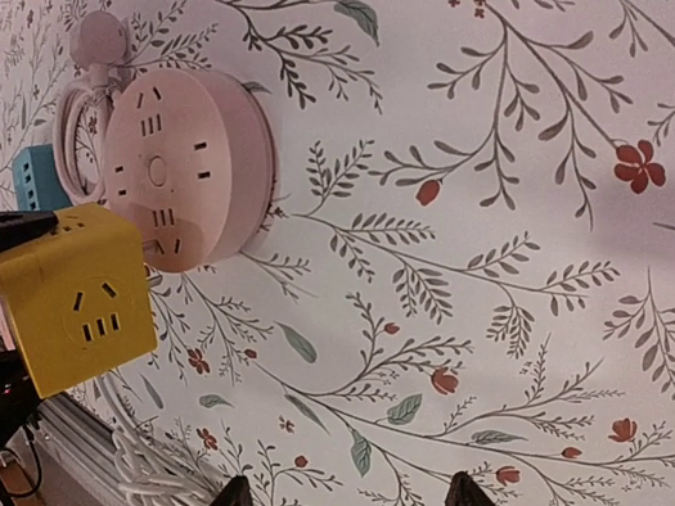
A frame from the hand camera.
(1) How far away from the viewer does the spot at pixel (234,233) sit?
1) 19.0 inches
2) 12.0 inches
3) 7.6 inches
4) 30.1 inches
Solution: 3) 7.6 inches
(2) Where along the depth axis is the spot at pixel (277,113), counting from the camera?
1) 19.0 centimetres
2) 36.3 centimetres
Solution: 1) 19.0 centimetres
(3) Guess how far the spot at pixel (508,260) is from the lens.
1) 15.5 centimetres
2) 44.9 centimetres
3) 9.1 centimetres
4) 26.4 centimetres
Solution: 1) 15.5 centimetres
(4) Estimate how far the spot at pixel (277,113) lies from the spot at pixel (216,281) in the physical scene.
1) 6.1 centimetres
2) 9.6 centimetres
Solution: 2) 9.6 centimetres
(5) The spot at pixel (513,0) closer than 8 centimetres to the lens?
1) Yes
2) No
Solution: 2) No
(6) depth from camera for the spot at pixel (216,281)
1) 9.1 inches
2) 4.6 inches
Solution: 1) 9.1 inches
